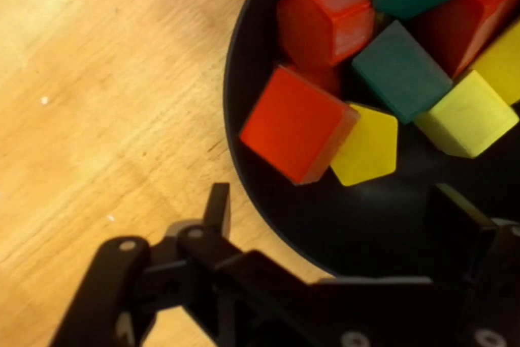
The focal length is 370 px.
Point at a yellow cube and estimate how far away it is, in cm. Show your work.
Position in the image: (467, 121)
Endpoints: (445, 95), (489, 146)
Apparent size = √((489 − 445)² + (146 − 95)²) = 67 px
Actual size ≈ 3.3 cm
Depth = focal length × actual size / apparent size = 370 × 3.3 / 67 = 18.2 cm
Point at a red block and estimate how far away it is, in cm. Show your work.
Position in the image: (300, 122)
Endpoints: (256, 104), (335, 153)
Apparent size = √((335 − 256)² + (153 − 104)²) = 93 px
Actual size ≈ 4.1 cm
Depth = focal length × actual size / apparent size = 370 × 4.1 / 93 = 16.3 cm
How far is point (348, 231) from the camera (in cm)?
20.5
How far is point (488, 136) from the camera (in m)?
0.177
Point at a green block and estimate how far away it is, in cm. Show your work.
Position in the image: (407, 79)
Endpoints: (372, 41), (431, 107)
Apparent size = √((431 − 372)² + (107 − 41)²) = 89 px
Actual size ≈ 4.0 cm
Depth = focal length × actual size / apparent size = 370 × 4.0 / 89 = 16.6 cm
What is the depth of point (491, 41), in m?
0.175
